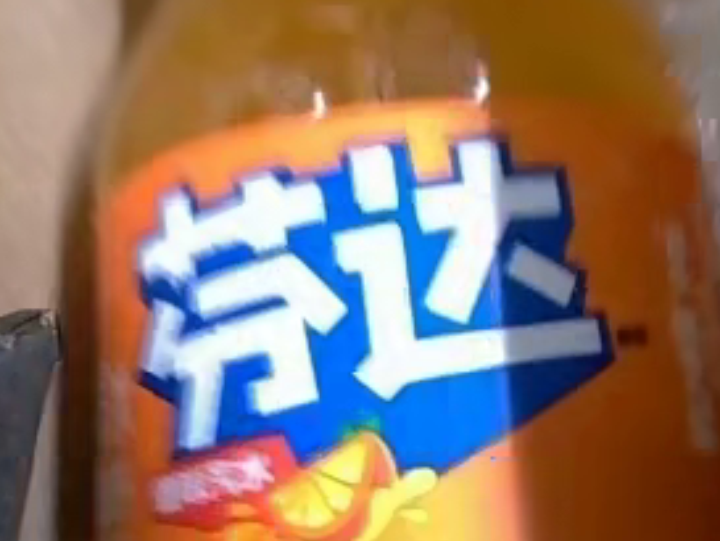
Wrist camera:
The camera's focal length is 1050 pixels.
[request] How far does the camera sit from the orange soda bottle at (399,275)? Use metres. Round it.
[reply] 0.08 m
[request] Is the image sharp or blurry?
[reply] Somewhat blurry.
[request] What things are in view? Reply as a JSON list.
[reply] ["orange soda bottle", "dark grey object at the left edge"]
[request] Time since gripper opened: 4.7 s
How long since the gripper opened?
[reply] 4.7 s
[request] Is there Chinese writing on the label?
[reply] Yes, there is.
